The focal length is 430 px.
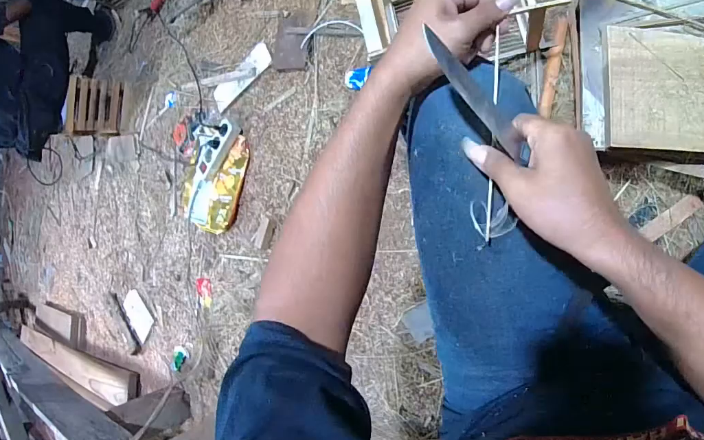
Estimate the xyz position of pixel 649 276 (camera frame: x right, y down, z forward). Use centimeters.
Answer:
(20.2, 4.0, 23.8)

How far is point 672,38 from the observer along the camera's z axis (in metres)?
0.466

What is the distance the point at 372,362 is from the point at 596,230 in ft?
2.579

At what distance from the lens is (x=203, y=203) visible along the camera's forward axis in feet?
3.927

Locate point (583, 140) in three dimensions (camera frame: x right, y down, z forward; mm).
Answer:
(167, -60, 274)

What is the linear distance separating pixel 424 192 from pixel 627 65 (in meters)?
0.399

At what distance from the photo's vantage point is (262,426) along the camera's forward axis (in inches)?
10.27

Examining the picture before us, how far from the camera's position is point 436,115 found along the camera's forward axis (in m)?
0.360

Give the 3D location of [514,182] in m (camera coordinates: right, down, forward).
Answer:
(0.117, -0.028, 0.293)

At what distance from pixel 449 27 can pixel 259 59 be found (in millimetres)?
890

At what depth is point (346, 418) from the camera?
0.957ft

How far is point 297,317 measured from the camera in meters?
0.335

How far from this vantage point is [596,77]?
55.3cm

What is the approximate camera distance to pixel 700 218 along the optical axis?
1.998 ft

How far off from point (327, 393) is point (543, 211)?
0.677ft

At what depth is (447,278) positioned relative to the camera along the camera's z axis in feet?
1.301
